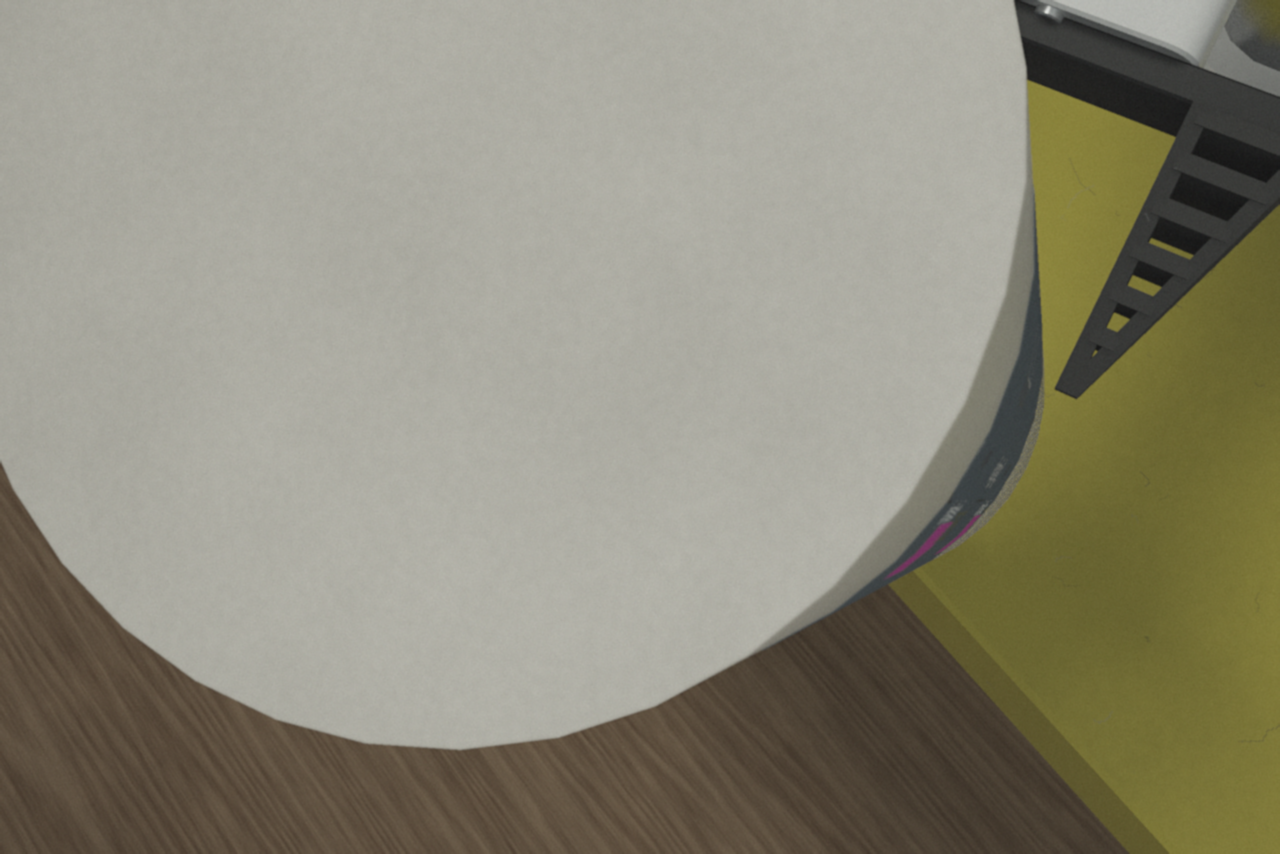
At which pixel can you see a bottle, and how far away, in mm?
(508, 334), 104 mm

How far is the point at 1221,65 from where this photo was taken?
514mm

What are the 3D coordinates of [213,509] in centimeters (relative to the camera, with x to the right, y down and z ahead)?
(-3.3, 0.6, 11.0)

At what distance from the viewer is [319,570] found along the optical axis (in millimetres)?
108

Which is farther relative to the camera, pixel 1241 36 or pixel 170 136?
pixel 1241 36

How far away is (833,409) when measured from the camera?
97 millimetres

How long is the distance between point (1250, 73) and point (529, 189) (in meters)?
0.482

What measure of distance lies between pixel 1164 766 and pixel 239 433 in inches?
15.58

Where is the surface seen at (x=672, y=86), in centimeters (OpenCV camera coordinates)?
(0.2, -2.4, 10.2)

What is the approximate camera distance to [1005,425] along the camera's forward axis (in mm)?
156

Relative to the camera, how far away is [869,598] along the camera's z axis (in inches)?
51.44

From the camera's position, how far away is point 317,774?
4.034 ft

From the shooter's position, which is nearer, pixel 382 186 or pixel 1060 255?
pixel 382 186

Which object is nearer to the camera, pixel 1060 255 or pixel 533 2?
pixel 533 2

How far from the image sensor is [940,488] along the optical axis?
117mm

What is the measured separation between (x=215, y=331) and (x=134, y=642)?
1258 millimetres

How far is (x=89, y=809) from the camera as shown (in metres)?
1.214

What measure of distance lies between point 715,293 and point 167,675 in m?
1.263
